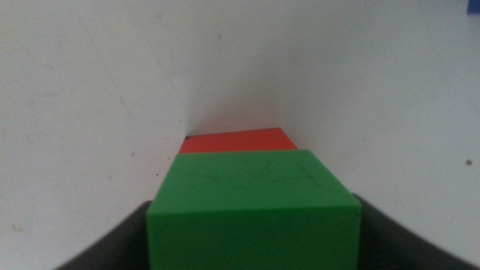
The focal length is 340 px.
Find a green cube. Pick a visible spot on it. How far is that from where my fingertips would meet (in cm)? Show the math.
Where the fingertips would meet: at (251, 223), depth: about 11.9 cm
Green cube: at (253, 210), depth: about 9.2 cm
Forward = object depth - fingertip depth = 9.2 - 11.9 = -2.7 cm
Right of the fingertips: about 0.0 cm
Down from the fingertips: about -1.1 cm
Distance = sqrt(forward^2 + right^2 + down^2) = sqrt((-2.7)^2 + 0.0^2 + (-1.1)^2) = 2.9 cm
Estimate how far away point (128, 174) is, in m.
0.178
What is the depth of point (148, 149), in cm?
17.6
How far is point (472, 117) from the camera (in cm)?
18.2
